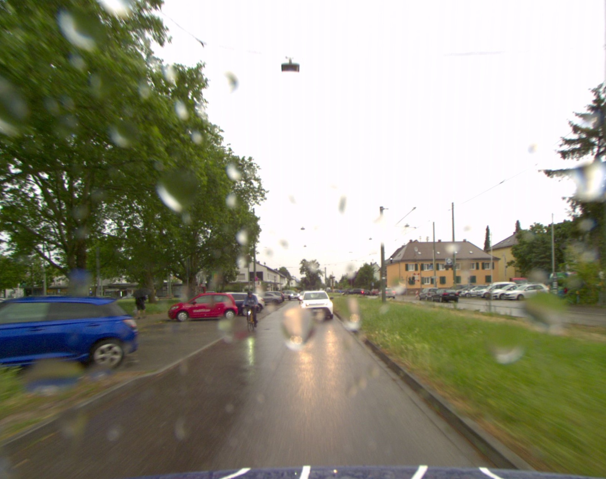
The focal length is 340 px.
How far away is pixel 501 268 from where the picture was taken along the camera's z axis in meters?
76.5

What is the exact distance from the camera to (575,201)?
24.8m

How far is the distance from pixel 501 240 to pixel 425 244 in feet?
69.7

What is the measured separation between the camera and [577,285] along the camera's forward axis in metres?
23.3

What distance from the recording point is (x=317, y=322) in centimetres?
1764

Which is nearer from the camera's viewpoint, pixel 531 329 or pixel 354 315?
pixel 531 329

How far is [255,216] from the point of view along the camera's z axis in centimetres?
3325

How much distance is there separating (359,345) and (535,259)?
50.3 metres

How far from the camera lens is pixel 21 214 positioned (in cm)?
2834

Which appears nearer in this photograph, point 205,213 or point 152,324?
point 152,324

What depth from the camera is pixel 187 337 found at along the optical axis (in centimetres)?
1224

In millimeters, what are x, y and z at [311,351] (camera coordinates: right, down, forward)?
(238, 3030, 8973)

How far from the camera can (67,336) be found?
636cm

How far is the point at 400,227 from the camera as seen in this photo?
78.6 ft

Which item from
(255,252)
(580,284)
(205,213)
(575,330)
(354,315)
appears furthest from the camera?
(255,252)

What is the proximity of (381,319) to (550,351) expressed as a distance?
666cm

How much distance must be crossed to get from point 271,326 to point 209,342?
5.46 m

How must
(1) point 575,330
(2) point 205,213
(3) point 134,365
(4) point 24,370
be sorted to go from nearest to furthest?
(4) point 24,370 → (3) point 134,365 → (1) point 575,330 → (2) point 205,213

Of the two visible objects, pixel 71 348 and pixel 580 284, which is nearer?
pixel 71 348

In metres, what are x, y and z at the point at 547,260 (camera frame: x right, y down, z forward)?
(34.63, 3.13, 48.63)

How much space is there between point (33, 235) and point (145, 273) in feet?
28.8

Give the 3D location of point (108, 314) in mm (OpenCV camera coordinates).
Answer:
(-3932, 1536, 6878)

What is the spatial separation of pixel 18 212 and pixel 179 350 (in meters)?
26.9
